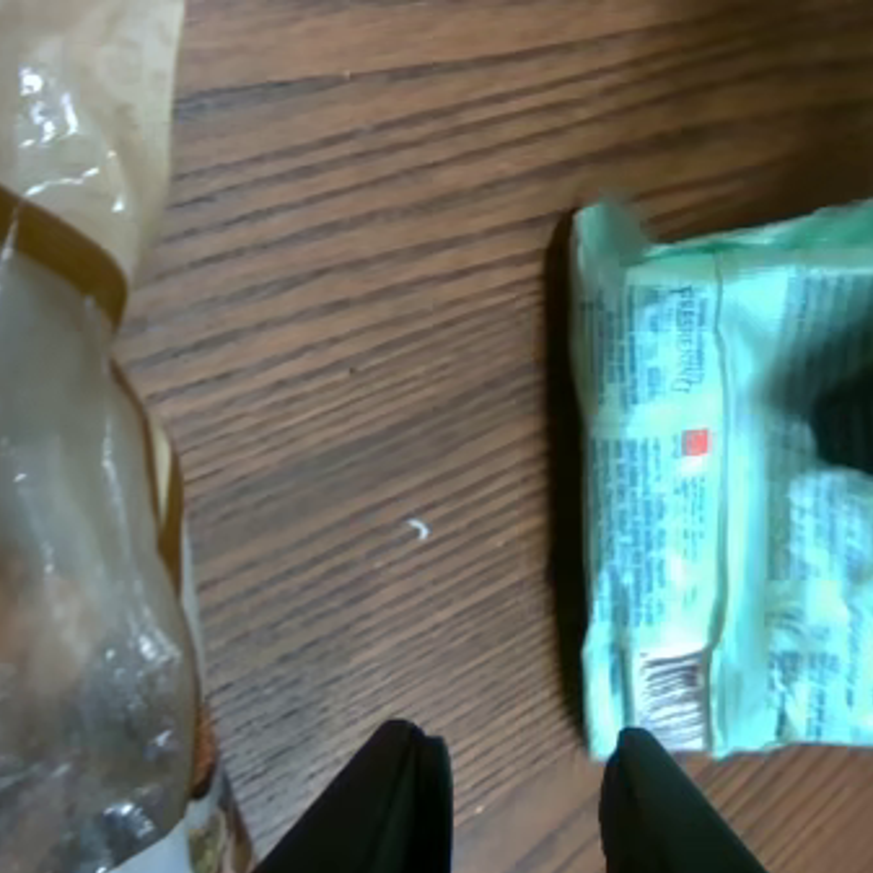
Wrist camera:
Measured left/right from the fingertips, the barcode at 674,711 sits 35 millimeters right.
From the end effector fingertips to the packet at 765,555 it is 101 millimeters.
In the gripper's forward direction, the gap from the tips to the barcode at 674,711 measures 71 millimeters.
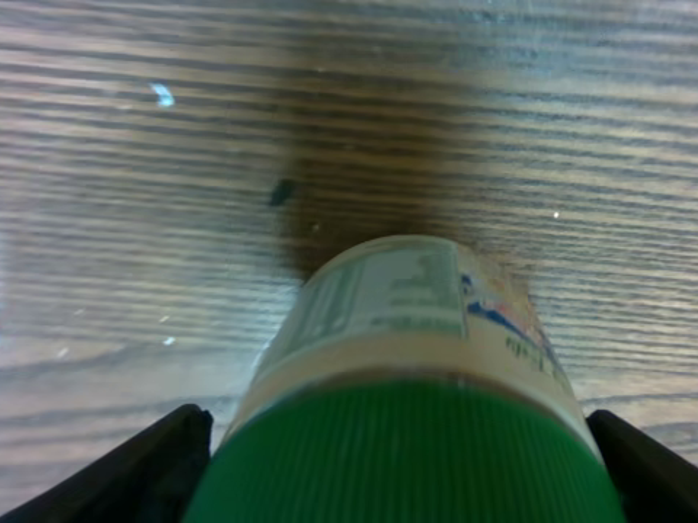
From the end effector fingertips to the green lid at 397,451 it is 39 millimeters.
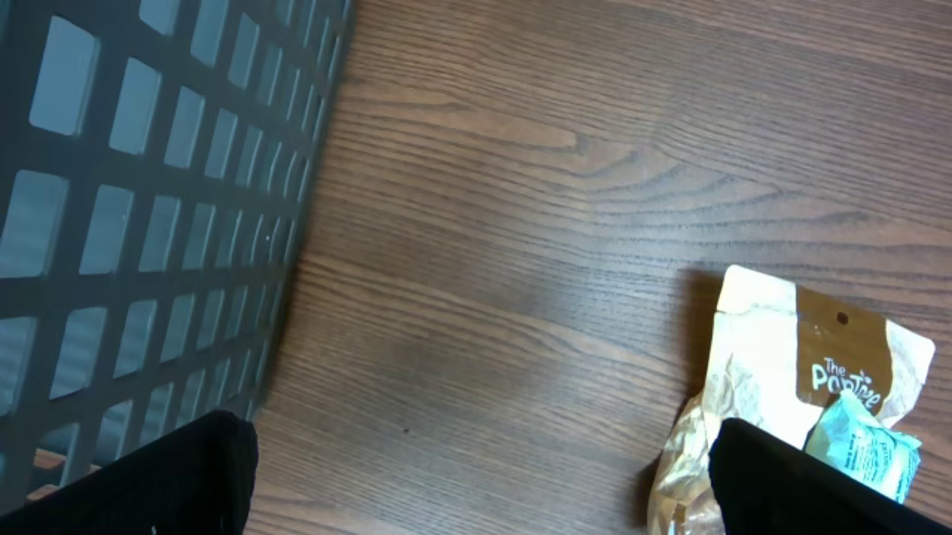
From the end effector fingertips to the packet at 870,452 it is 248 millimeters.
